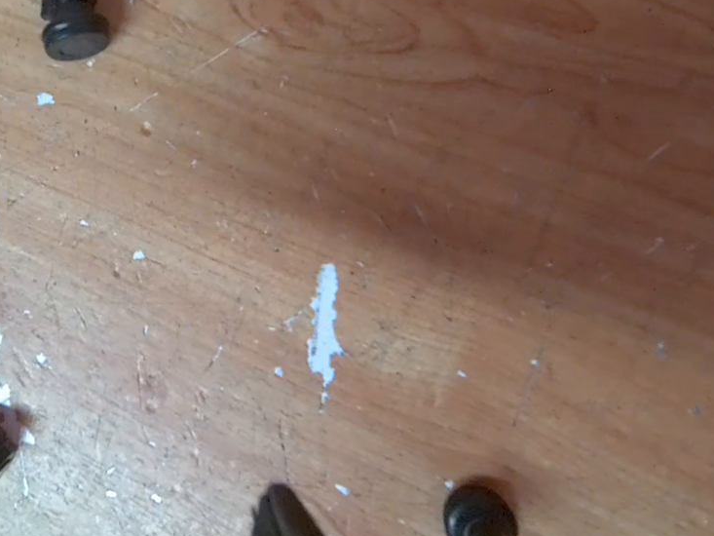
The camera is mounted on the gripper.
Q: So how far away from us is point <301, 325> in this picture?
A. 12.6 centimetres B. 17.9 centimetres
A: B
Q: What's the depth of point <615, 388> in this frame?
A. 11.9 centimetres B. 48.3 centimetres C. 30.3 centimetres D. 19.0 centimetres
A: D
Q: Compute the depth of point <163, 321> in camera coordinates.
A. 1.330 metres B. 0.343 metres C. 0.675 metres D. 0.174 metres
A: D
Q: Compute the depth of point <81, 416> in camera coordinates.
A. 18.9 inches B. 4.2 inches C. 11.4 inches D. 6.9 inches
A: D
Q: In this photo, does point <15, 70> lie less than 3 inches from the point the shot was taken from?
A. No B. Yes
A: A
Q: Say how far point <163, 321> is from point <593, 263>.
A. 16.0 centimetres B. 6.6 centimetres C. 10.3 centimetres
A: C
